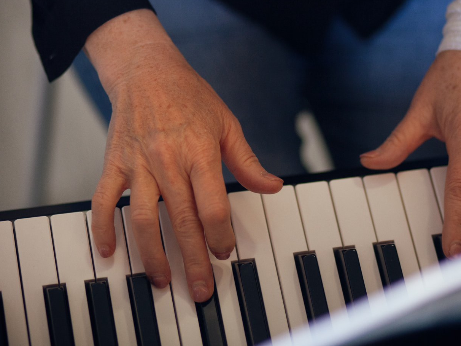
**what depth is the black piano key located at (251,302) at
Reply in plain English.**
Approximately 0.366 meters.

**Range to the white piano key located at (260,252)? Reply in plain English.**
I'd say 0.379 meters.

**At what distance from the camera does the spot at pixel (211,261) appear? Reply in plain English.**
Maybe 0.374 meters.

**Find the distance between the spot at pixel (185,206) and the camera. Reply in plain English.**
Approximately 0.364 meters.

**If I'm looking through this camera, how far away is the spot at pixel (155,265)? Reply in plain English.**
It's 0.356 meters away.

